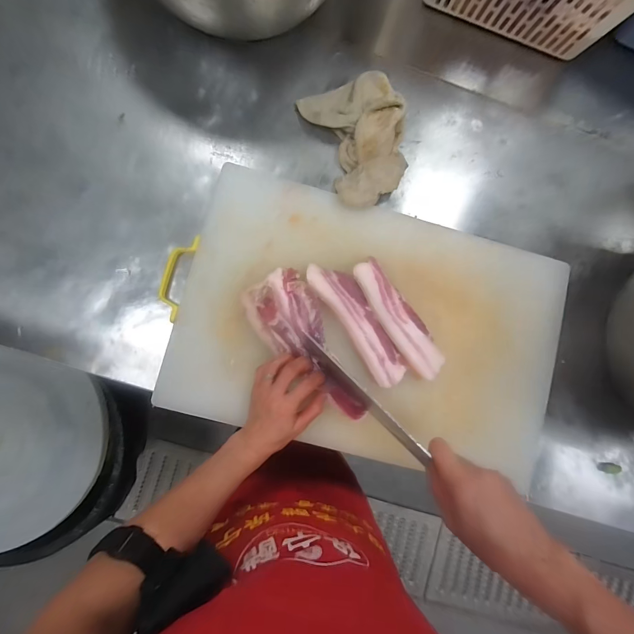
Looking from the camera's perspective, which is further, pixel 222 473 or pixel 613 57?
pixel 613 57

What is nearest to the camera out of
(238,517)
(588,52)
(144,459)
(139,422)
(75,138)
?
(238,517)

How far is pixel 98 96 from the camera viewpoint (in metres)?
0.490

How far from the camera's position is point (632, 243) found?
563 millimetres

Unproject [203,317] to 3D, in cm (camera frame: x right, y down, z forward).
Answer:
(-15.7, 0.0, 46.1)

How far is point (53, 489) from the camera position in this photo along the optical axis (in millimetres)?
689

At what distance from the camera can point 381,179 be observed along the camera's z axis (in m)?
0.481

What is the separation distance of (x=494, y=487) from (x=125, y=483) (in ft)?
2.635

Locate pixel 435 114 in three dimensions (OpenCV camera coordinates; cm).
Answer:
(19.4, -33.0, 54.3)

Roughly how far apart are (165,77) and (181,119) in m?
0.066

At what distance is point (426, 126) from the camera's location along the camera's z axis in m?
0.542

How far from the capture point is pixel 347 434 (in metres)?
0.474

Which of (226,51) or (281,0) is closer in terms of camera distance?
(281,0)

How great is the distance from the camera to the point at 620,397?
20.17 inches

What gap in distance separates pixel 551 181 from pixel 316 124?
38.9 cm

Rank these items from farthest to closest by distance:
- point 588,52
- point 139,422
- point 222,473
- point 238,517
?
point 139,422, point 588,52, point 238,517, point 222,473

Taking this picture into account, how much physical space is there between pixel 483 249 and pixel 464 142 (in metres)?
0.191

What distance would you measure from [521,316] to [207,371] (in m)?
0.465

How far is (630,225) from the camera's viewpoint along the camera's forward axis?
566 millimetres

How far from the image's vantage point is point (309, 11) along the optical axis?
19.33 inches

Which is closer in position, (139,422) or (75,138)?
(75,138)

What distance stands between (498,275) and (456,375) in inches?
6.39

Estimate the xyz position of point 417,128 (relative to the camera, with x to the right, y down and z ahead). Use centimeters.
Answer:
(16.3, -30.7, 54.2)
